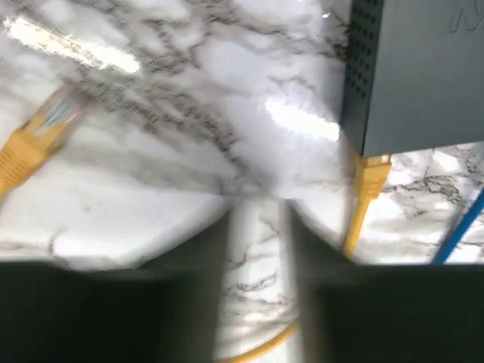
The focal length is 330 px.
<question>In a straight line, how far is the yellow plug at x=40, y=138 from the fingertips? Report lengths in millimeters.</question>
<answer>~89 mm</answer>
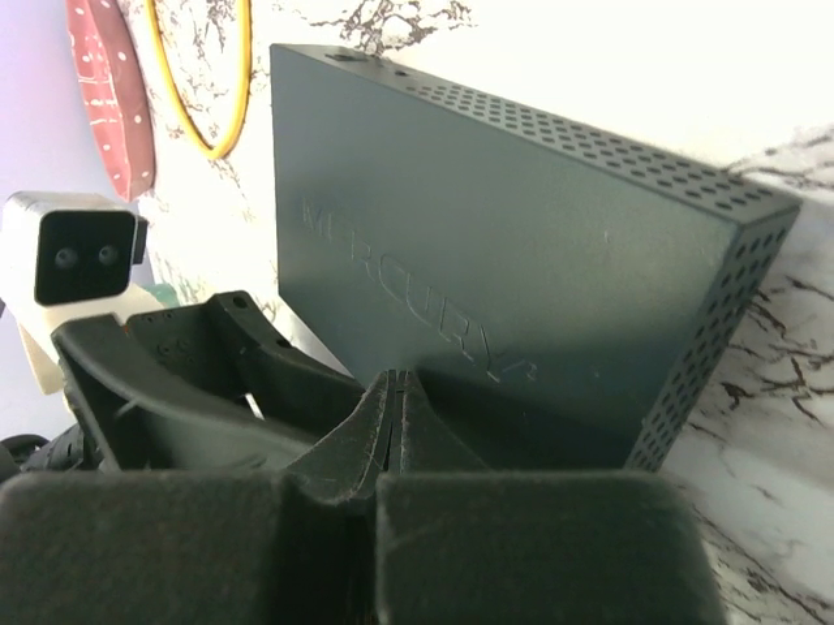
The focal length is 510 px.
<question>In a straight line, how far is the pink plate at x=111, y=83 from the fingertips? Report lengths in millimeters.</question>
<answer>~400 mm</answer>
